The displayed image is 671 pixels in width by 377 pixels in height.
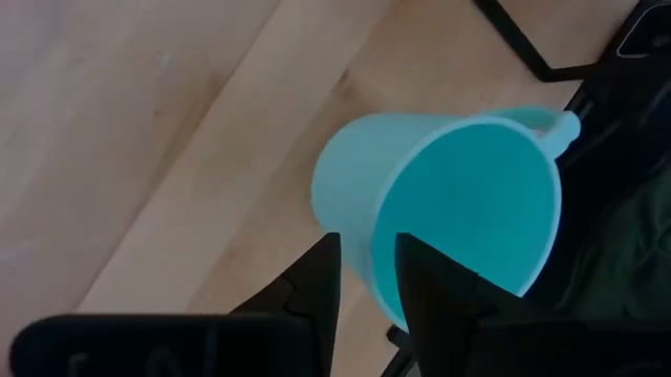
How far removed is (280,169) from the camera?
194 millimetres

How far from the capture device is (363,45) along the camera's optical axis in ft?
0.628

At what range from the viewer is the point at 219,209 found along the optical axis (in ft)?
0.618

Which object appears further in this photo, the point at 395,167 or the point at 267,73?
the point at 267,73

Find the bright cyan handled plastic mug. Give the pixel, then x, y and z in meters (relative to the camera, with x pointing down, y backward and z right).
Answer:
[451,204], at (0.006, -0.169, 0.056)

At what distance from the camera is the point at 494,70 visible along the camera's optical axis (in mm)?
226

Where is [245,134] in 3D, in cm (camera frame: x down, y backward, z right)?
(-3.1, -18.2, -5.0)

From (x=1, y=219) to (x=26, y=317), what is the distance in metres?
0.053

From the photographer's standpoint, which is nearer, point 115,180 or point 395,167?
point 395,167

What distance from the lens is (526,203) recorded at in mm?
145

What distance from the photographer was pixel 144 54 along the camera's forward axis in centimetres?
15.7

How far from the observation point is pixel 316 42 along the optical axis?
0.182m

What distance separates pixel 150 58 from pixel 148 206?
0.241 feet

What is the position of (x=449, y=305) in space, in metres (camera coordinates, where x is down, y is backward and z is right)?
(0.022, -0.065, 0.021)

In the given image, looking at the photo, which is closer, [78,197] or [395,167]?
[395,167]

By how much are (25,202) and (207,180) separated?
80mm

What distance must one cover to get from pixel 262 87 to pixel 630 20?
27.4 centimetres

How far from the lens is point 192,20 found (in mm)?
160
